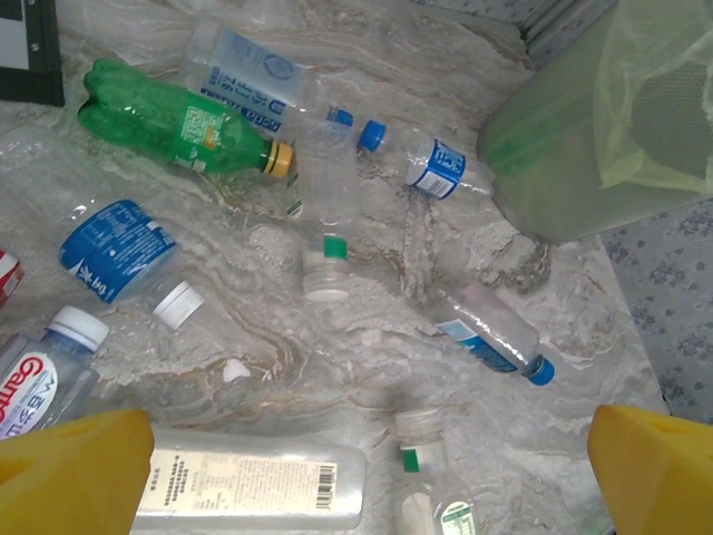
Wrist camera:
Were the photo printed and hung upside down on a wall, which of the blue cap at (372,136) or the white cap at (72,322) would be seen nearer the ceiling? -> The white cap
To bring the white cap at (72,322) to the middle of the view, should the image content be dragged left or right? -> Right
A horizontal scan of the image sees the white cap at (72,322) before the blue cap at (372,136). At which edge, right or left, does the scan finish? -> Right
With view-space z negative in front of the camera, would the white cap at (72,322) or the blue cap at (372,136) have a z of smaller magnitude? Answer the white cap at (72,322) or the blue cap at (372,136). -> The white cap
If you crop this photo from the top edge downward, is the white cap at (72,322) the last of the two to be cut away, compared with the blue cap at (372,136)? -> Yes
